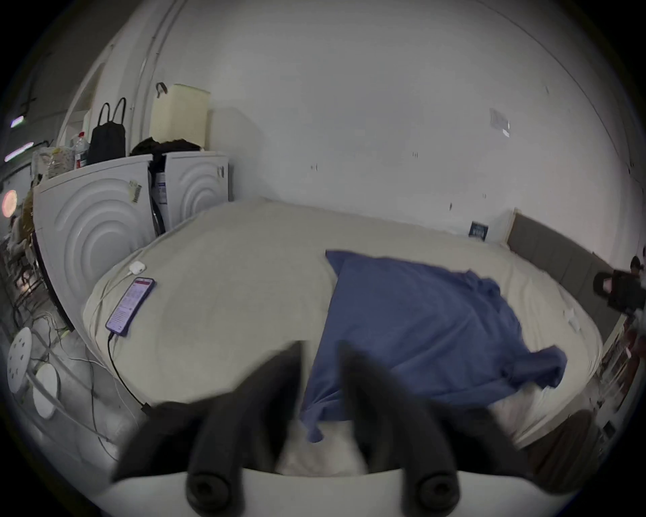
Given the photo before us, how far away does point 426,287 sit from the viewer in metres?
0.45

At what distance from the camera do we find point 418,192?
3.735 feet

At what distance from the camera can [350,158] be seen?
1.13 metres

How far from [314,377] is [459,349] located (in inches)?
10.80

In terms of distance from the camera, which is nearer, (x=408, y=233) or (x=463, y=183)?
(x=408, y=233)

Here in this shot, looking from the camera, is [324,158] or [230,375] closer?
[230,375]

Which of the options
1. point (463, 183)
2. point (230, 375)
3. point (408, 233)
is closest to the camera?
point (230, 375)

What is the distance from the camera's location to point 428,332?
318mm

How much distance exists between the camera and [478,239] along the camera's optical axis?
1.09 meters

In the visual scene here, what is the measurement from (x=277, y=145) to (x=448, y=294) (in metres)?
1.31

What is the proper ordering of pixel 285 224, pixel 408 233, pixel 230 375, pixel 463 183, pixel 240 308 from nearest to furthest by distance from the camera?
pixel 230 375, pixel 240 308, pixel 285 224, pixel 408 233, pixel 463 183

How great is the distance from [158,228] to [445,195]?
1.75 meters

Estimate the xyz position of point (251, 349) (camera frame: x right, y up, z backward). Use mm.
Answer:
(-115, -144, -269)

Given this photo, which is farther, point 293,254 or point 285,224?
point 285,224

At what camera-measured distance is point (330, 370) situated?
0.24m

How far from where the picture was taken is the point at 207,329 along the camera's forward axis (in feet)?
0.93

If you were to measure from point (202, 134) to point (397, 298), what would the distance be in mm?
1576

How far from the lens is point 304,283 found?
1.429 feet

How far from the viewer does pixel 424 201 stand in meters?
1.16

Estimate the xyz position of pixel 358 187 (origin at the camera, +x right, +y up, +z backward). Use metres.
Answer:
(0.236, 0.474, -1.199)

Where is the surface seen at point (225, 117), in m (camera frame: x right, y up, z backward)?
(-0.756, 1.101, -1.088)

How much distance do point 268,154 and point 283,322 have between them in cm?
125.5

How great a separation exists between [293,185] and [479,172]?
136.2cm
